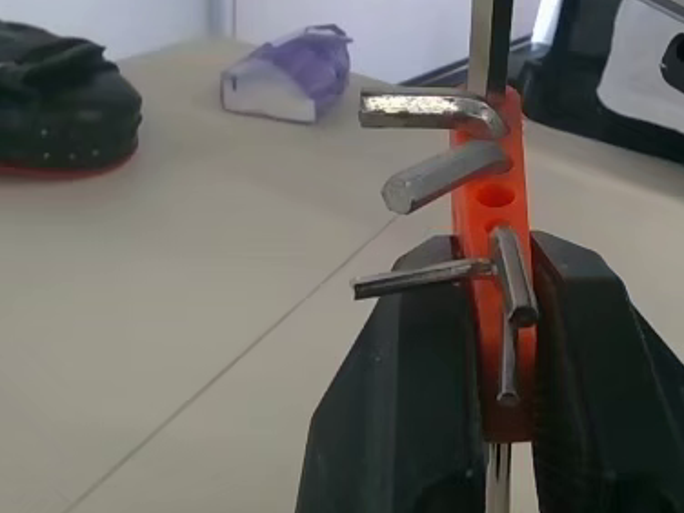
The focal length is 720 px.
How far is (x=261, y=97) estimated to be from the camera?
74.2cm

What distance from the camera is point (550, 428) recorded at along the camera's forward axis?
0.072 m

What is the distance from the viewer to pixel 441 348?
0.228 ft

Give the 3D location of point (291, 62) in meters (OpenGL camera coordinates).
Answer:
(-0.050, 0.199, -0.735)

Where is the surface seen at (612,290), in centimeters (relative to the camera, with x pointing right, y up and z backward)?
(2.9, -0.4, -7.5)

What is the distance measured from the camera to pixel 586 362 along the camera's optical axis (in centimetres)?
6.7

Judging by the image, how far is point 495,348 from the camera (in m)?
0.078

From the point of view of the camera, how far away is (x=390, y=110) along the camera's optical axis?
0.083m

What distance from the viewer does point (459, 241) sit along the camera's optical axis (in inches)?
3.61

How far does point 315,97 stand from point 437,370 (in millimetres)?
689

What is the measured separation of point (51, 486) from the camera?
0.348 meters

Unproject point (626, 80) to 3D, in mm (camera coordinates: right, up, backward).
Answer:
(310, 192, -749)

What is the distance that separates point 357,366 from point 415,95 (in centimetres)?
3.2

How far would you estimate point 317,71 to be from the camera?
74.7 cm
